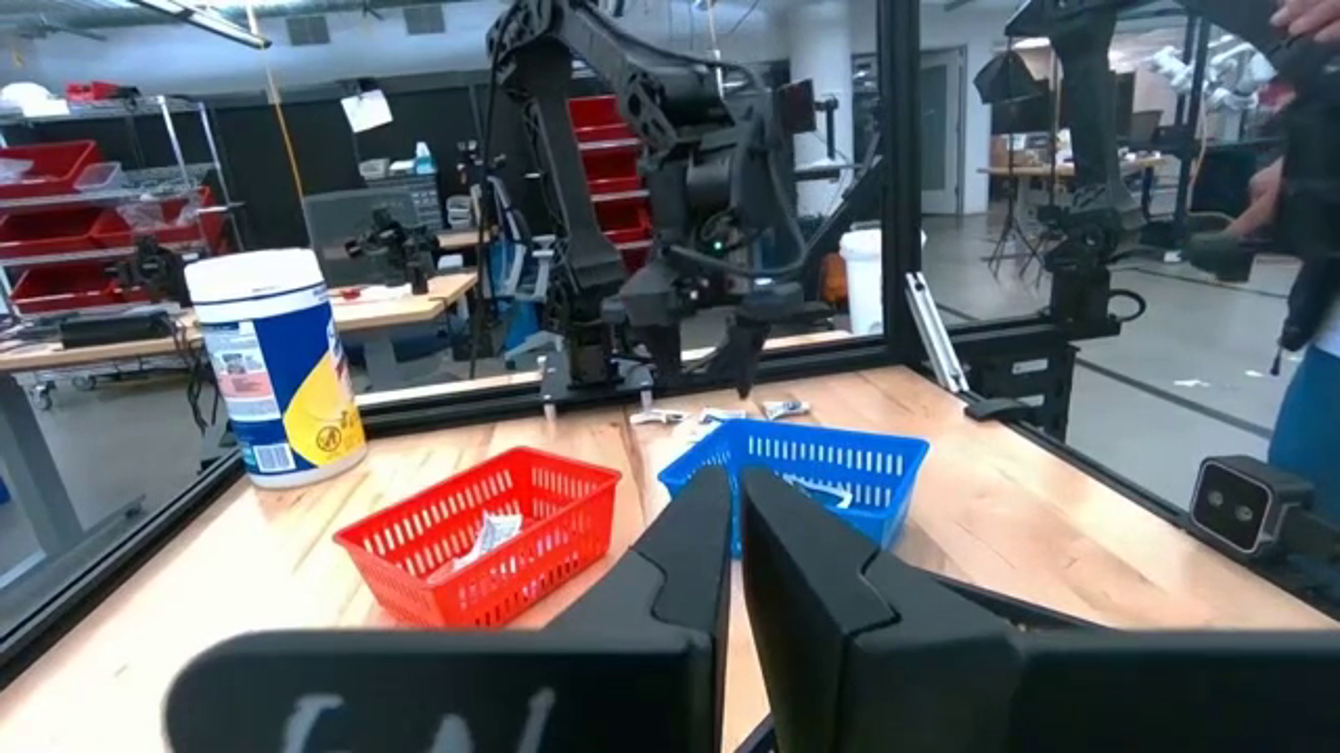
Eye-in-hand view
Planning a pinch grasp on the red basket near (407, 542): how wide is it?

0.155 m

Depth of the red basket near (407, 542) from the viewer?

0.440 m

